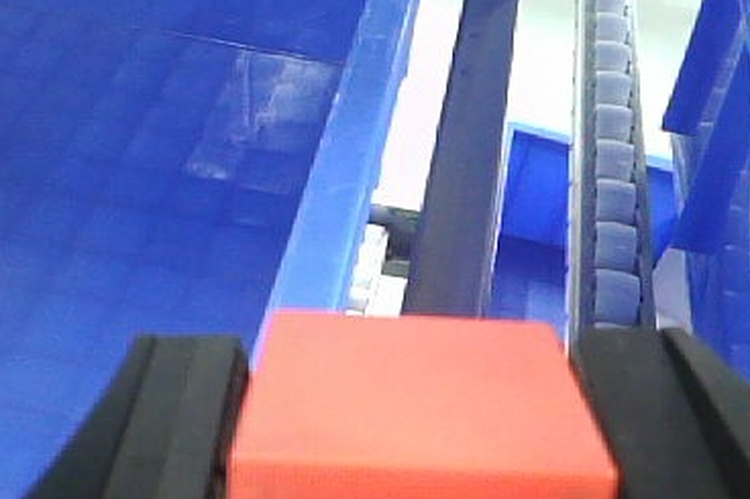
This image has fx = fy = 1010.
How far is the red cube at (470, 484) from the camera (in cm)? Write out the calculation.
Actual size ~ 3.3 cm
Opposite edges: (228, 477), (619, 489)
Size in pixels = sqrt((619 - 228)**2 + (489 - 477)**2) = 391 px
Distance from the camera = focal length * actual size / size in pixels = 1010 * 3.3 / 391 = 8.5 cm
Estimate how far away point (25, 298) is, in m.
0.462
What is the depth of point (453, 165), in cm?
53.8
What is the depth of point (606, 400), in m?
0.096
